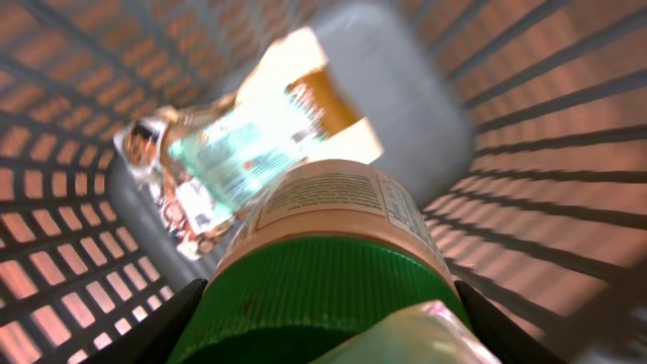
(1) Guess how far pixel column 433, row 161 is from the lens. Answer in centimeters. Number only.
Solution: 36.3
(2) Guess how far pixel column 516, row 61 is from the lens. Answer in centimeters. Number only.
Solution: 26.6
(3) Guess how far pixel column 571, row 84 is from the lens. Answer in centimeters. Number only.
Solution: 23.4
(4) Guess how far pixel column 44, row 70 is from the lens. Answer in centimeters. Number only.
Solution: 19.7
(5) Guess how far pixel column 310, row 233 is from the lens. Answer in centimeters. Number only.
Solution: 7.8
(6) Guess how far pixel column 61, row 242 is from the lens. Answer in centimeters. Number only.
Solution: 24.4
